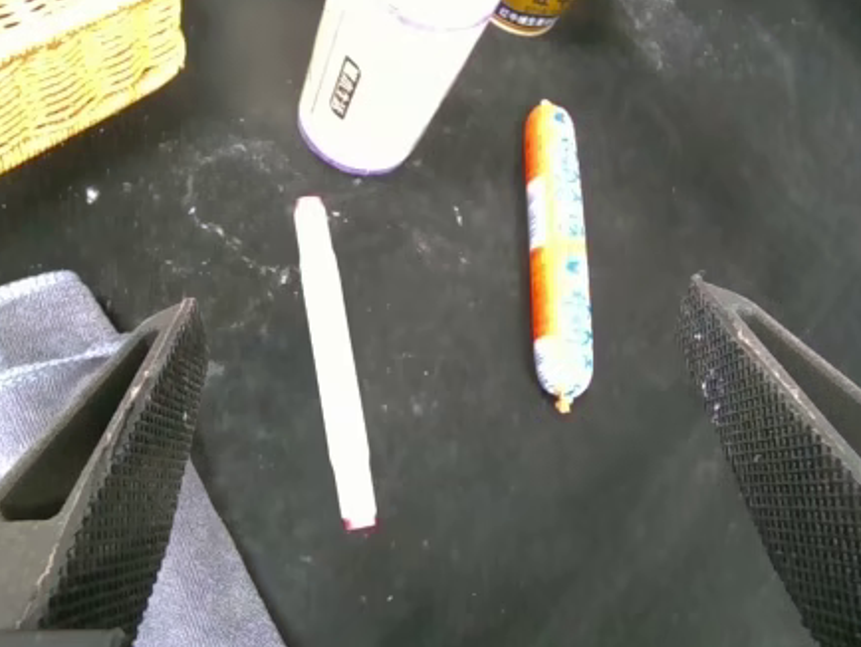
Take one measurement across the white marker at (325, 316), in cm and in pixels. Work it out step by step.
True size: about 15.6 cm
Edges: (305, 197), (362, 527)
Size in the image = sqrt((362 - 305)^2 + (527 - 197)^2) = 335 px
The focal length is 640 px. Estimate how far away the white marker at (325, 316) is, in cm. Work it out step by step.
Depth = focal length * true size / size in the image = 640 * 15.6 / 335 = 29.8 cm
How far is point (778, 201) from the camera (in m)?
0.423
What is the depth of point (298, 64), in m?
0.340
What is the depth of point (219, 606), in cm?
22.7
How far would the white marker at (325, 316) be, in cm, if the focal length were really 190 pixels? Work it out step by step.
Depth = focal length * true size / size in the image = 190 * 15.6 / 335 = 8.8 cm
